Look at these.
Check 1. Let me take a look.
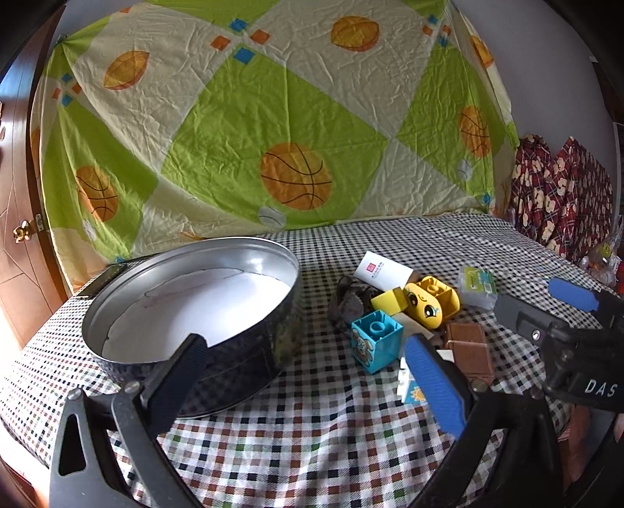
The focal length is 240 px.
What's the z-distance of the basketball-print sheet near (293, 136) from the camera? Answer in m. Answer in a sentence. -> The basketball-print sheet near (293, 136) sits about 0.452 metres away.
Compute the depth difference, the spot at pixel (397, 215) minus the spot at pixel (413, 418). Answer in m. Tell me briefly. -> 0.438 metres more distance.
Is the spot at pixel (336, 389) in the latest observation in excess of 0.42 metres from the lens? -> No
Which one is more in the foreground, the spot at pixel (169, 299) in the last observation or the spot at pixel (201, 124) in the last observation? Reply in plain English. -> The spot at pixel (169, 299) in the last observation, by the look of it.
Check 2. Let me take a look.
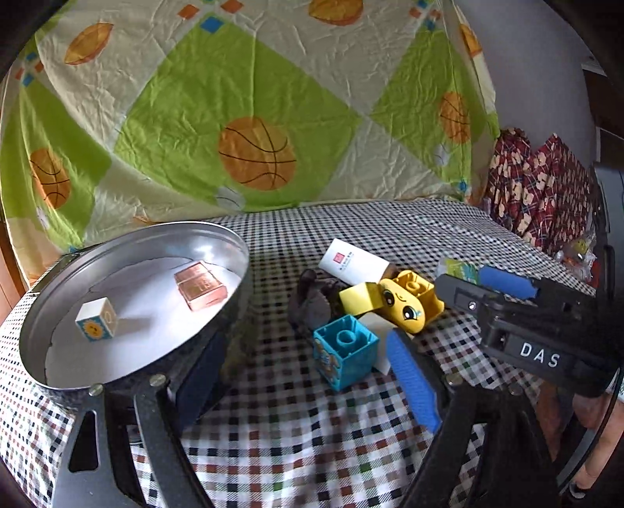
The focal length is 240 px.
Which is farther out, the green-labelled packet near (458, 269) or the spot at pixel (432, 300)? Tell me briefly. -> Looks like the green-labelled packet near (458, 269).
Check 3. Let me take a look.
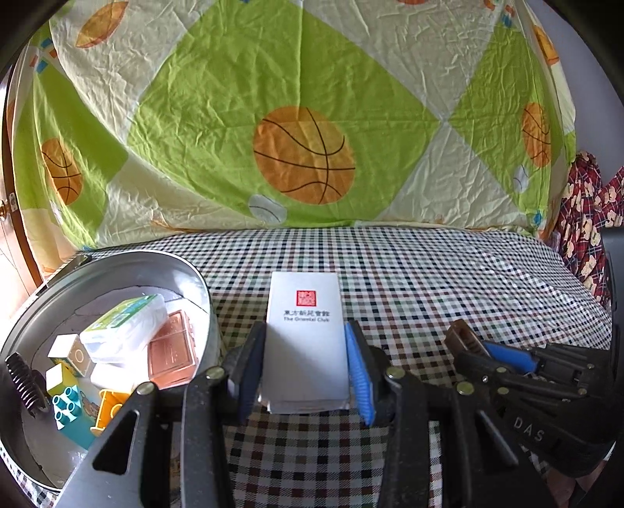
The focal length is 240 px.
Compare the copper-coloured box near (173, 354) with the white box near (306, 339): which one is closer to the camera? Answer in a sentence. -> The white box is closer.
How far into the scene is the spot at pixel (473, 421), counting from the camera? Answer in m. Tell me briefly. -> Depth: 0.047 metres.
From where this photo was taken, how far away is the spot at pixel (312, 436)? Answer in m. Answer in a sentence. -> The depth is 0.130 metres.
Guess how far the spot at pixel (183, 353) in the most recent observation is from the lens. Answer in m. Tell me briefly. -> Maybe 0.160 metres.
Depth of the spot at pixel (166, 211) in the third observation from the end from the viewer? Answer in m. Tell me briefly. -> Estimated at 0.488 metres.
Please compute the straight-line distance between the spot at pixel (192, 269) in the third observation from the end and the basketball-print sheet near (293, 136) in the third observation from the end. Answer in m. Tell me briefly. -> roughly 0.335 metres
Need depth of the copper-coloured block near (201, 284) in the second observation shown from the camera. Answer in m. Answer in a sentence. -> The depth is 0.229 metres.
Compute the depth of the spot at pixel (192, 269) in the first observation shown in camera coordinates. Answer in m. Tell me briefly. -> Close to 0.359 metres.
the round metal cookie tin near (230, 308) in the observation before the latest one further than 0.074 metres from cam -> Yes
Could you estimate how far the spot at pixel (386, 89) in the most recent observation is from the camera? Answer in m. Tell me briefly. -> 0.272 metres from the camera.
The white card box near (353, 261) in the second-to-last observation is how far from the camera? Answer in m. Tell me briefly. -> Depth: 0.250 metres.
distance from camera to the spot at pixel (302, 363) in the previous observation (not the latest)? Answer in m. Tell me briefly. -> 0.176 metres.
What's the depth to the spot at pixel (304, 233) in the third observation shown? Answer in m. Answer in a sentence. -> I'd say 0.403 metres.
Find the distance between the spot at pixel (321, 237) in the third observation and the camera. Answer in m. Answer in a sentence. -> It's roughly 0.387 metres from the lens.
